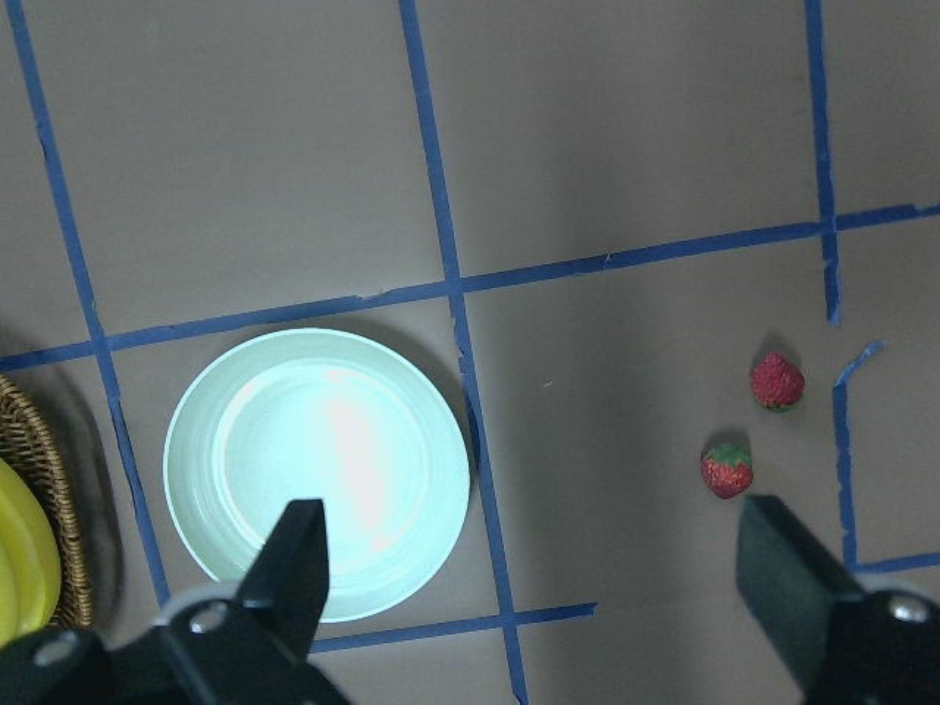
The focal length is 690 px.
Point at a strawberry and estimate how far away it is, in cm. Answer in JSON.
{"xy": [726, 463], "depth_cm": 43.5}
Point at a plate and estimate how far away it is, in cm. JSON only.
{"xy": [304, 411], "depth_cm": 45.4}
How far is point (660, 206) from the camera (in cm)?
43.0
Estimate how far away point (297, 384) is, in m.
0.449
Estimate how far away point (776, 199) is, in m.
0.428
